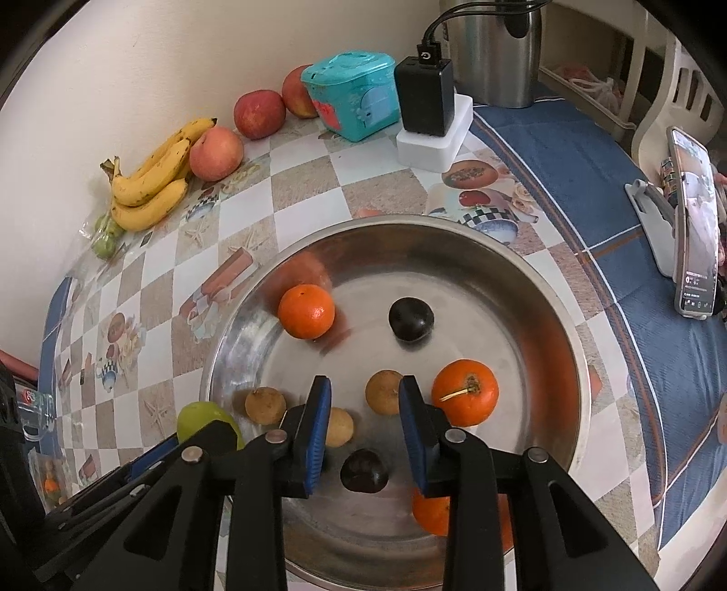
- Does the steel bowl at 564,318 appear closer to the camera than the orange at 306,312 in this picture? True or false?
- True
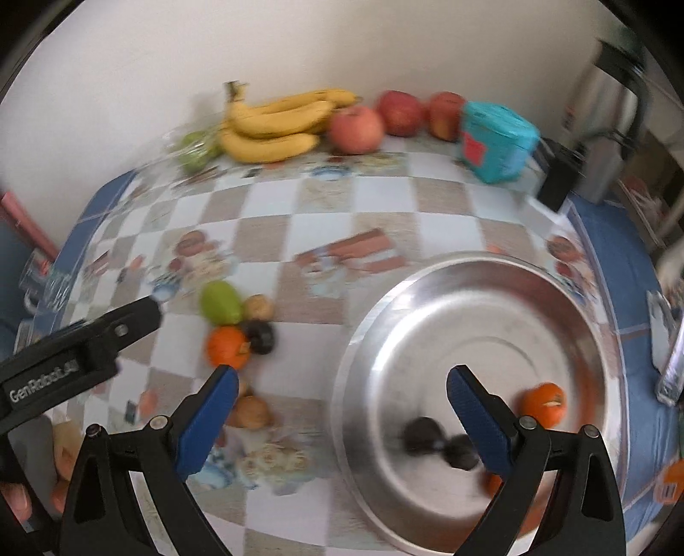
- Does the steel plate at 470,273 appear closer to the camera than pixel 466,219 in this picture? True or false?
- True
